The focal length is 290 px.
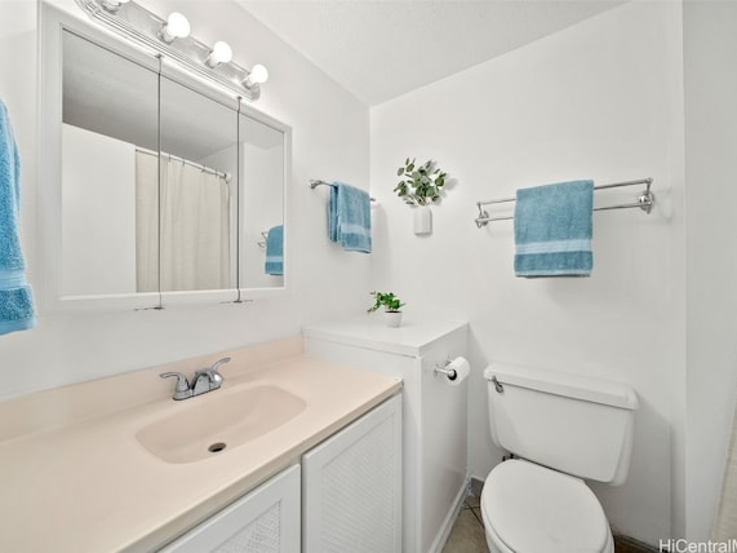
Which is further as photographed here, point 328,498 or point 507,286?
point 507,286

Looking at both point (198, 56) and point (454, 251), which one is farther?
point (454, 251)

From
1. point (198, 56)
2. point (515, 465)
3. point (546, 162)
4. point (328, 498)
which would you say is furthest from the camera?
point (546, 162)

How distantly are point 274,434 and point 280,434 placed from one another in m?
0.02

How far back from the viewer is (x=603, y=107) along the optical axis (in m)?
1.36

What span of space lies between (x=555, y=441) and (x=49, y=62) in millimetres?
2077

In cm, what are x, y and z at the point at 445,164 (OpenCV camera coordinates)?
(45, -66, 173)

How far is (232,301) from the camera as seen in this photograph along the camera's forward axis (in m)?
1.08

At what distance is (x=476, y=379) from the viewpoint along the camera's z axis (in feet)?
5.35

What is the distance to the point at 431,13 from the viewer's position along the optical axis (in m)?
1.31

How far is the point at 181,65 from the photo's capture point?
0.99 metres

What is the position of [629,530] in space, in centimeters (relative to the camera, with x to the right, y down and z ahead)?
(112, 110, 133)

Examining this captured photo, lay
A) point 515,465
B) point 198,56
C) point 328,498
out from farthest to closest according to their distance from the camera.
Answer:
point 515,465
point 198,56
point 328,498

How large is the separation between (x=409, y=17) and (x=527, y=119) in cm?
75

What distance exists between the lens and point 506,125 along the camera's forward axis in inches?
61.9

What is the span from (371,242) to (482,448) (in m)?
1.31

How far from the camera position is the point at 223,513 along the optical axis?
561 mm

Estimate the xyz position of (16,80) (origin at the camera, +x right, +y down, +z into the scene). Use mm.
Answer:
(-901, -500, 689)

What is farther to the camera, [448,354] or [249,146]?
[448,354]

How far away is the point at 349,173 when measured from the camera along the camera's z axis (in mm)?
1806

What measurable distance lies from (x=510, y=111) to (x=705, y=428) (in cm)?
147

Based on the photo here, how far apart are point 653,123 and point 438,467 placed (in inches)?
66.8

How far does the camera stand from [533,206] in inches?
53.9
